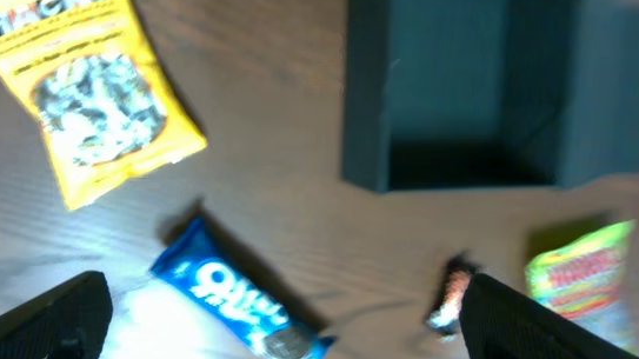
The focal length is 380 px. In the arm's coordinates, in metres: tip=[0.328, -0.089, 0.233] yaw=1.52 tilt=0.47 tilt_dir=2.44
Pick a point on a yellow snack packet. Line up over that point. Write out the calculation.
Yellow snack packet: pixel (46, 18)
Spot straight below the gripper: (196, 174)
Gap right in the picture ≈ -0.104 m
Gap up in the picture ≈ 0.114 m
Picture right, in the arm's axes = (cos(yaw), sin(yaw)) = (cos(1.52), sin(1.52)) = (0.051, 0.999)
Picture up, in the arm's axes = (-sin(yaw), cos(yaw)) = (-0.999, 0.051)
Move = gap right × picture right + gap up × picture up = -0.104 × (0.051, 0.999) + 0.114 × (-0.999, 0.051) = (-0.119, -0.098) m
New position = tip + move = (0.328, -0.089) + (-0.119, -0.098) = (0.209, -0.187) m
Length of the move = √((-0.119)² + (-0.098)²) = 0.154 m
Lined up already (within 0.02 m)? 0.154 ≥ 0.02, so no
